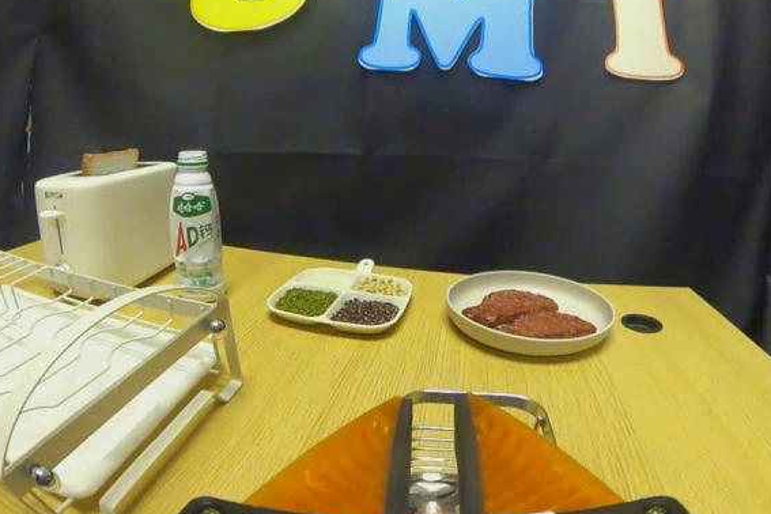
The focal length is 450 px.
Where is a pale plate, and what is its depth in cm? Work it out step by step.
Location: (581, 302)
Endpoints: (446, 301), (612, 325)
Apparent size = √((612 − 446)² + (325 − 301)²) = 168 px
True size ≈ 19.3 cm
Depth = focal length × true size ÷ apparent size = 450 × 19.3 ÷ 168 = 51.7 cm
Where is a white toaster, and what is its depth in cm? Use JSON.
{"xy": [104, 211], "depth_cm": 39.3}
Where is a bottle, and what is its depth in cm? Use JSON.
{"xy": [193, 220], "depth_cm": 44.3}
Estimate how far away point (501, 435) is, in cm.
11.4
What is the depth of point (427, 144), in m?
0.766
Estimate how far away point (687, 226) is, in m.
0.756
